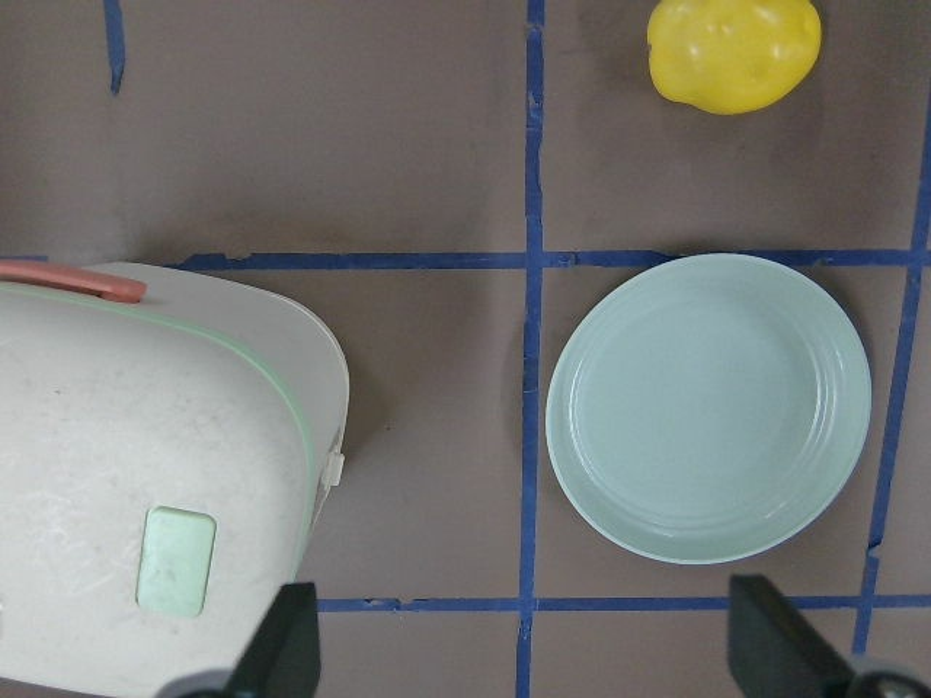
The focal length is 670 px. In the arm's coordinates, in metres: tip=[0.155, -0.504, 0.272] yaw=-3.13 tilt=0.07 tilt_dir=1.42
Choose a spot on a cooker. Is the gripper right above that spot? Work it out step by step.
Cooker: at (146, 479)
Where the gripper would land: (493, 368)
Offset right in the picture ≈ -0.135 m
Offset up in the picture ≈ -0.002 m
Picture right, in the arm's axes = (cos(yaw), sin(yaw)) = (cos(-3.13), sin(-3.13)) = (-1.000, -0.012)
Picture up, in the arm's axes = (-sin(yaw), cos(yaw)) = (0.012, -1.000)
Move = offset right × picture right + offset up × picture up = -0.135 × (-1.000, -0.012) + (-0.002) × (0.012, -1.000) = (0.135, 0.004) m
New position = tip + move = (0.155, -0.504) + (0.135, 0.004) = (0.290, -0.500) m
Length of the move = √(0.135² + 0.004²) = 0.135 m
Lined up (within 0.02 m)? 0.135 ≥ 0.02, so no
